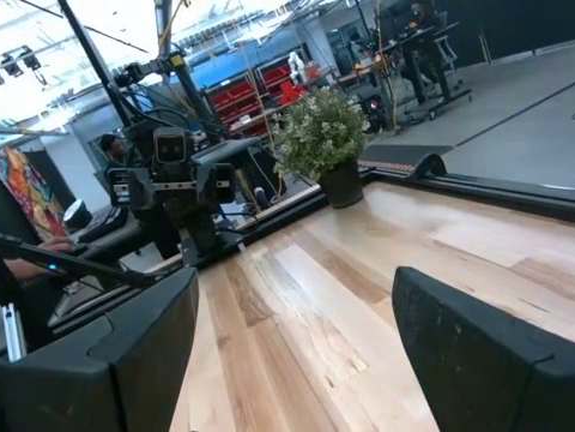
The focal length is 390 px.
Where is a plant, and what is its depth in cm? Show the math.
Location: (319, 138)
Edge pixels: (280, 155), (361, 111)
Span in the image = √((361 - 280)² + (155 - 111)²) = 92 px
Real span ≈ 16.9 cm
Depth = focal length · real span / span in the image = 390 · 16.9 / 92 = 71.6 cm
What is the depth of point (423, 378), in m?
0.09
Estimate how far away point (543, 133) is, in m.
2.60
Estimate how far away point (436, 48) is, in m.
3.89
